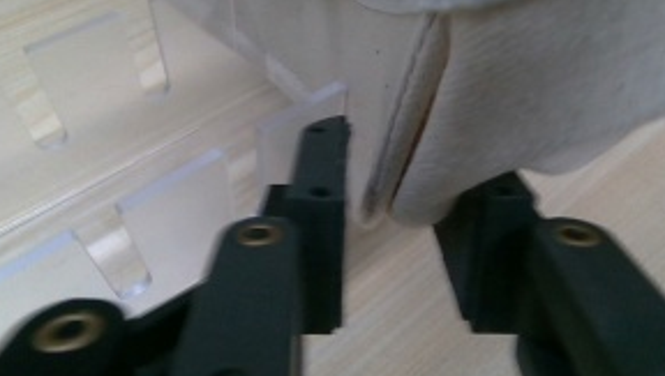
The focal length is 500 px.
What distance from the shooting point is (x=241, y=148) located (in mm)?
209

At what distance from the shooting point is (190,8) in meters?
0.169

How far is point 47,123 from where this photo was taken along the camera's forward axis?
17.7cm

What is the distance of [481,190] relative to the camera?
3.37 inches

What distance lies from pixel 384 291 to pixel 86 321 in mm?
130

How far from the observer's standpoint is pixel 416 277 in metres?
0.185

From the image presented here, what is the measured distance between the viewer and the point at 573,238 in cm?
7.7

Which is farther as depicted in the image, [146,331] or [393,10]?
[393,10]

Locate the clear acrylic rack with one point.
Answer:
[42, 171]

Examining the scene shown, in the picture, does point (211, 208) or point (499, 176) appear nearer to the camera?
point (499, 176)

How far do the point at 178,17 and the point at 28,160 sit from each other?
0.231 ft

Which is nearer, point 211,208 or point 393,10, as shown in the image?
point 393,10

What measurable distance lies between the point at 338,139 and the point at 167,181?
1.80 inches

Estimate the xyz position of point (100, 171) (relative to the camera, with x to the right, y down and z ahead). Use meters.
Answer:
(-0.089, -0.006, 0.197)

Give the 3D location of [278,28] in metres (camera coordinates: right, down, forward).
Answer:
(-0.018, -0.053, 0.164)

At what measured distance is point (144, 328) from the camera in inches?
2.69

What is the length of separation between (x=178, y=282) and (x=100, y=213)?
5.5cm

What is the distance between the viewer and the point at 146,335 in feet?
0.224
